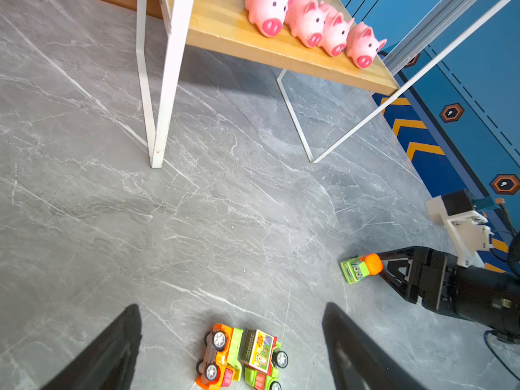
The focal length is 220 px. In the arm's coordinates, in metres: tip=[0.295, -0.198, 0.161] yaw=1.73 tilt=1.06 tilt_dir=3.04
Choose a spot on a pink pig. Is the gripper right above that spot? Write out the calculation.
Pink pig: at (363, 45)
Spot straight below the gripper: (169, 323)
Error right in the picture ≈ 0.130 m
Error up in the picture ≈ 0.238 m
Picture right, in the arm's axes = (cos(yaw), sin(yaw)) = (cos(1.73), sin(1.73)) = (-0.159, 0.987)
Picture up, in the arm's axes = (-sin(yaw), cos(yaw)) = (-0.987, -0.159)
Move = error right × picture right + error up × picture up = 0.130 × (-0.159, 0.987) + 0.238 × (-0.987, -0.159) = (-0.256, 0.090) m
New position = tip + move = (0.295, -0.198) + (-0.256, 0.090) = (0.039, -0.108) m
Length of the move = √((-0.256)² + 0.090²) = 0.271 m
Lined up (within 0.02 m)? 0.271 ≥ 0.02, so no
